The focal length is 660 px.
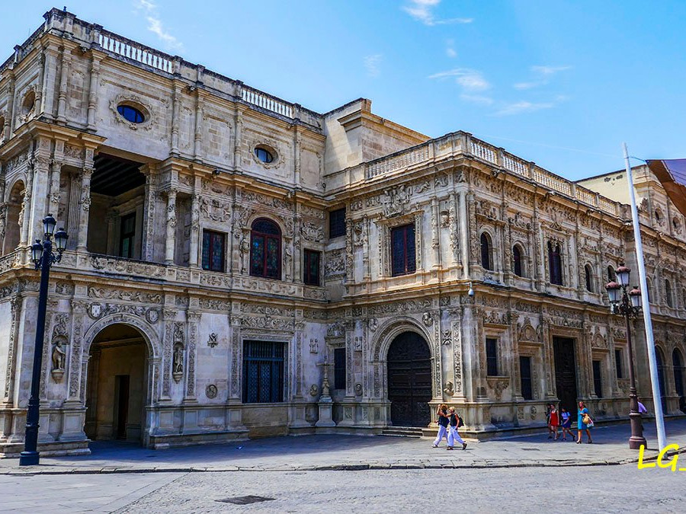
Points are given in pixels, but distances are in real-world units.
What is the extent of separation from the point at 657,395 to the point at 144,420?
16.2 metres

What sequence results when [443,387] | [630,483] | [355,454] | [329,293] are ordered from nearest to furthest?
[630,483], [355,454], [443,387], [329,293]

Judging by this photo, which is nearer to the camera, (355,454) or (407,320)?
(355,454)

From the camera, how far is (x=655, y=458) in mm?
16979

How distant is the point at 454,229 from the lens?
79.7 feet

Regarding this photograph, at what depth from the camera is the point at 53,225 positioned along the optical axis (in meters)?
17.7

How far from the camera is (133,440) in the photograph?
972 inches

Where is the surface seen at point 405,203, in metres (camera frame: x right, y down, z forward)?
(2.48, -2.12, 26.26)

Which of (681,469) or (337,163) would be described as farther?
(337,163)

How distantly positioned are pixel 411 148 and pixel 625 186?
17.1 meters

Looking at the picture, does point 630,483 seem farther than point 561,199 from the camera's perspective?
No

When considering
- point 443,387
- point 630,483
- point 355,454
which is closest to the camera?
point 630,483

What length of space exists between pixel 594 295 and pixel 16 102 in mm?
25434

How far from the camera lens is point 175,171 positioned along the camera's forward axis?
24175mm

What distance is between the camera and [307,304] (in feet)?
89.6

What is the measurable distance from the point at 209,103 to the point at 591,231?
60.6 ft

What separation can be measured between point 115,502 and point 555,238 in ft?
73.5

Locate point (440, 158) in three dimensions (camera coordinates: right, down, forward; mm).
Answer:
(3723, -3793, 25228)

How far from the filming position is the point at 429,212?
25.4 m

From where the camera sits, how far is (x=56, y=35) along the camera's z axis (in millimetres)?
21898

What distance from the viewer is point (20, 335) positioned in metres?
20.1

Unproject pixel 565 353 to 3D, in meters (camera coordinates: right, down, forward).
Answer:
(9.56, 4.15, 28.18)

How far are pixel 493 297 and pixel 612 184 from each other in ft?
57.1
